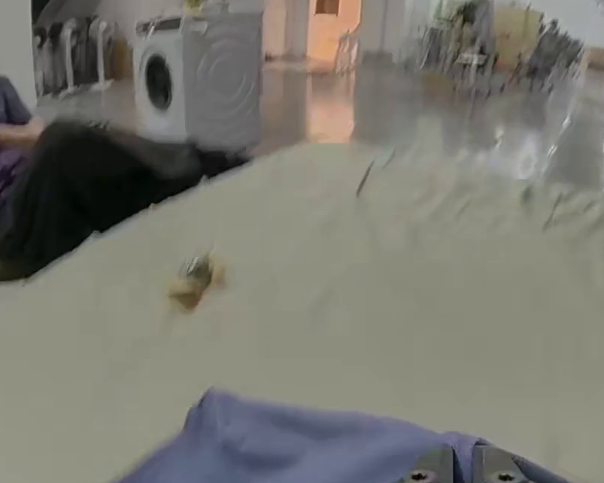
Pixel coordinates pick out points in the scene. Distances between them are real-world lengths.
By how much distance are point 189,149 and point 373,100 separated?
12.612ft

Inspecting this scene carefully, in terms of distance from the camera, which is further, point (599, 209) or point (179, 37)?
point (179, 37)

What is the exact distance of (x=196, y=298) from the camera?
566 millimetres

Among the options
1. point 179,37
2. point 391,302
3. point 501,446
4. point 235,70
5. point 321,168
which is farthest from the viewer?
point 235,70

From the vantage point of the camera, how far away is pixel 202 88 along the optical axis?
2.306m

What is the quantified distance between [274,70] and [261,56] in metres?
4.001

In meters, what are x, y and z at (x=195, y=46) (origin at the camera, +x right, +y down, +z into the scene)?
(-0.627, -1.009, 2.169)

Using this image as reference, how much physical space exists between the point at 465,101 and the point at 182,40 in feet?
11.008

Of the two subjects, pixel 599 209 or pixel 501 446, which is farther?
pixel 599 209

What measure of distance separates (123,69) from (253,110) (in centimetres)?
479.9

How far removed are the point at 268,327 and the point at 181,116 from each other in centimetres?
205.4

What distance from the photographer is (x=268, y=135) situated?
3.400 metres

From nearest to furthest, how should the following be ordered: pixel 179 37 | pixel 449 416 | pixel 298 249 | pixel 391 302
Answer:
pixel 449 416, pixel 391 302, pixel 298 249, pixel 179 37

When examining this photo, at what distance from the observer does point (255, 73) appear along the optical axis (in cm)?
255.9

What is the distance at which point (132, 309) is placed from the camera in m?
0.567

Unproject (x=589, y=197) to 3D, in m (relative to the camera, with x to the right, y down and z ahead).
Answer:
(0.624, -0.107, 0.793)

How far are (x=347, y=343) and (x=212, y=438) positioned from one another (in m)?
0.187

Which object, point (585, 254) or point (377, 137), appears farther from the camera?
point (377, 137)

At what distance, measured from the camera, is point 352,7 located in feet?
20.926

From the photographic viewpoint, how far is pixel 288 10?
22.569 feet

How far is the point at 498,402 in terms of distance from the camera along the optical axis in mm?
368

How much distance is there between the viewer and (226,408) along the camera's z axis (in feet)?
1.263

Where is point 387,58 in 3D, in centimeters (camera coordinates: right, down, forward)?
(119.9, -292.6, 641.2)
